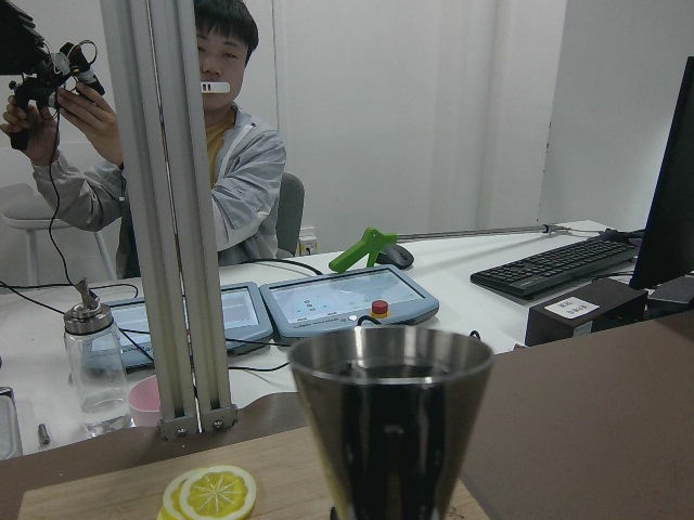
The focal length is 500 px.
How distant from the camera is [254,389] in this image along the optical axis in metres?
0.699

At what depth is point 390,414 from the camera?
0.096m

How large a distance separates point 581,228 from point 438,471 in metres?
1.523

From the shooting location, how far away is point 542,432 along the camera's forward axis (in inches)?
19.16

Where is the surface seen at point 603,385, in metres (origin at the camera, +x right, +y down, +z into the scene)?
(0.285, 0.136, 0.560)

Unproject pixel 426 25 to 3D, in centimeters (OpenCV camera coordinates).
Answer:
(38.4, -115.7, 245.1)

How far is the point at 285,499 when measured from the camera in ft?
1.274

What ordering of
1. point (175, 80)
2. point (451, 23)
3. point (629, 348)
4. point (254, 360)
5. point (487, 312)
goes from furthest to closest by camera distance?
point (451, 23)
point (487, 312)
point (254, 360)
point (629, 348)
point (175, 80)

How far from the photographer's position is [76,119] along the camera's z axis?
3.047 feet

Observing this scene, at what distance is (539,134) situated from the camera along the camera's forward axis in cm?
212.0

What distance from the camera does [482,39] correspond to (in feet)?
7.290

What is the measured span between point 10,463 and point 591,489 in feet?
1.654

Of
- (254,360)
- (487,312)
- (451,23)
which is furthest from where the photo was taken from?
(451,23)

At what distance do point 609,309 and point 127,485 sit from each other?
74.0 centimetres

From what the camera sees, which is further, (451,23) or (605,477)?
(451,23)

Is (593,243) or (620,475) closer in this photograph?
(620,475)

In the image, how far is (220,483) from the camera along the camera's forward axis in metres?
0.393

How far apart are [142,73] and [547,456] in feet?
1.517

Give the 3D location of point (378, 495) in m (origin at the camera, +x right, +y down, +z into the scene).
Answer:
(0.007, 0.049, 0.106)

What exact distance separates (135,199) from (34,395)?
1.600 ft

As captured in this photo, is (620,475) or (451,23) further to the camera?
(451,23)

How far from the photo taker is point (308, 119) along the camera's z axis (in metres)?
2.415

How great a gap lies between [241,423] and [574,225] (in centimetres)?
128.1
